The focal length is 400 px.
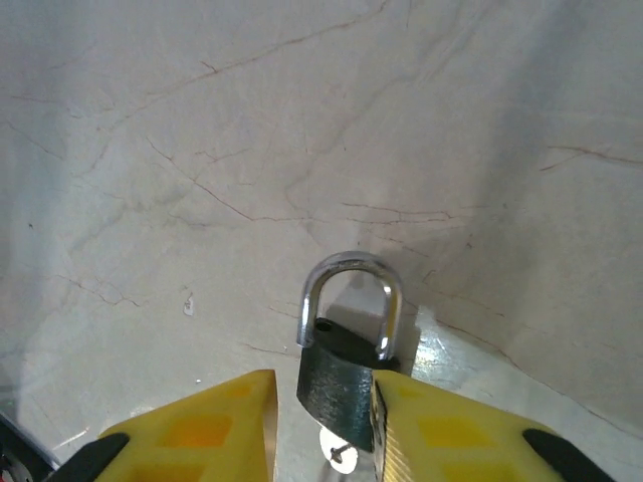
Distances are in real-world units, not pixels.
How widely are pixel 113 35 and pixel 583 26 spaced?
0.527 ft

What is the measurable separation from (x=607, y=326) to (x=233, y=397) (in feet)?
0.269

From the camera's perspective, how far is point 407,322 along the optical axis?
11.2 cm

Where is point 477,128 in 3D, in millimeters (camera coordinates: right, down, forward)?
(38, -27, 93)

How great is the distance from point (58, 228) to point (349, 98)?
18.4 centimetres

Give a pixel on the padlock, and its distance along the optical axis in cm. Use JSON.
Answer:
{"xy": [337, 397], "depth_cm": 10.8}

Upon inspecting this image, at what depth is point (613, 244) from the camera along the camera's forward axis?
0.083 metres

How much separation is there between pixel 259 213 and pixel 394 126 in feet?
0.178

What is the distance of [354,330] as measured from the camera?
0.123m

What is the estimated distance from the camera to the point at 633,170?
79 millimetres

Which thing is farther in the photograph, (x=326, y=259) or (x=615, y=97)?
(x=326, y=259)

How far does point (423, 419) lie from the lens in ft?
0.227

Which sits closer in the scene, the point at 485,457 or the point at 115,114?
the point at 485,457

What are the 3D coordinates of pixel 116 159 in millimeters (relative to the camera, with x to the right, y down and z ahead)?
(-88, -36, 171)

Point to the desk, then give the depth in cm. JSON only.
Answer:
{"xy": [201, 151], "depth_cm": 14.3}

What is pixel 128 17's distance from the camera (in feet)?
0.490

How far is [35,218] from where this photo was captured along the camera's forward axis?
0.225 m

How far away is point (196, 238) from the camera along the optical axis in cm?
15.4

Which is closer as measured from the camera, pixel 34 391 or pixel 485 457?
pixel 485 457
